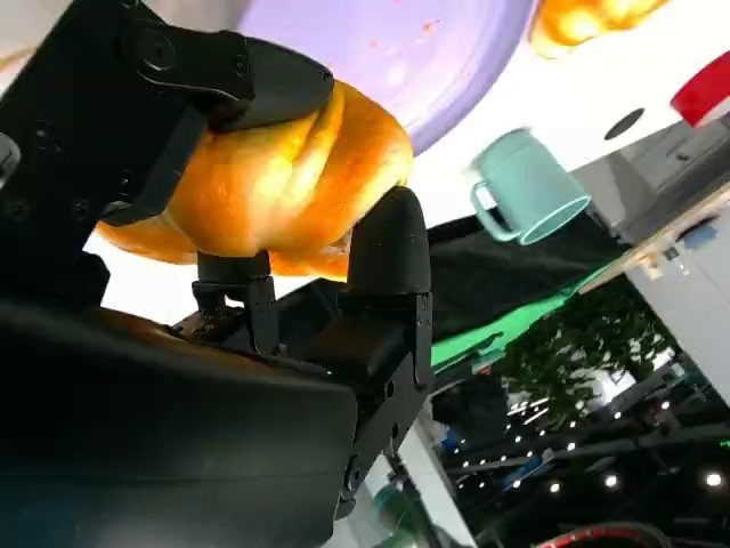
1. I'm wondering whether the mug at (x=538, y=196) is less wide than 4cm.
No
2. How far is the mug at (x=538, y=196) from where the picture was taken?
Close to 16.4in.
